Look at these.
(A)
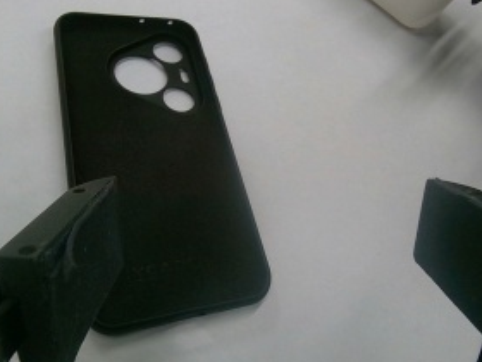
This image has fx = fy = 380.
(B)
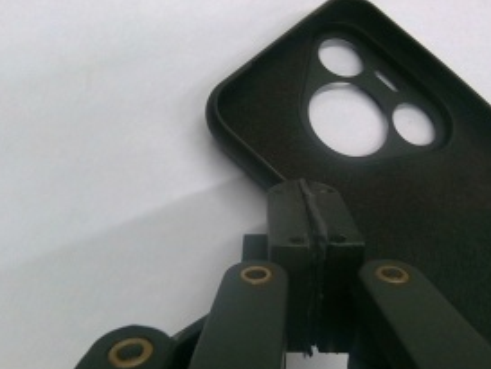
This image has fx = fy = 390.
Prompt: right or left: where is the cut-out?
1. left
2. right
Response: 2. right

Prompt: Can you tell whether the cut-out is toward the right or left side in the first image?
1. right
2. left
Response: 2. left

